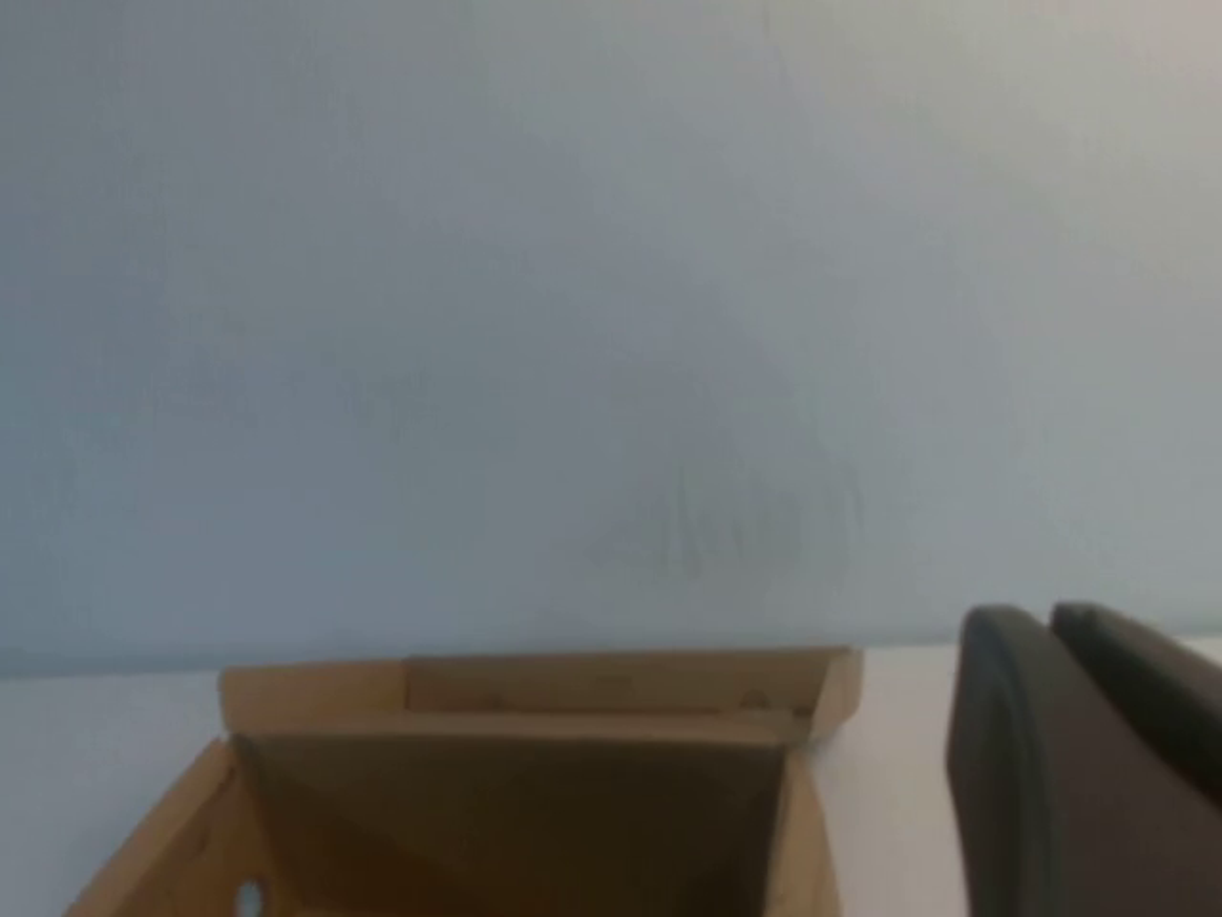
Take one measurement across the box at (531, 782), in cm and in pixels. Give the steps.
Real span ≈ 32.8 cm
Endpoints: (178, 782), (812, 782)
Span in the image = 812 - 178 = 634 px
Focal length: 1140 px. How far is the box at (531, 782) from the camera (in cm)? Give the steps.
Distance from the camera = focal length × real span / span in the image = 1140 × 32.8 / 634 = 59.0 cm
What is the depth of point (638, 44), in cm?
68.3
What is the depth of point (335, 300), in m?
0.800
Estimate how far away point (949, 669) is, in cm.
78.3
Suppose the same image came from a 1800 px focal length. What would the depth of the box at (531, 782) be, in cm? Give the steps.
Distance from the camera = focal length × real span / span in the image = 1800 × 32.8 / 634 = 93.1 cm
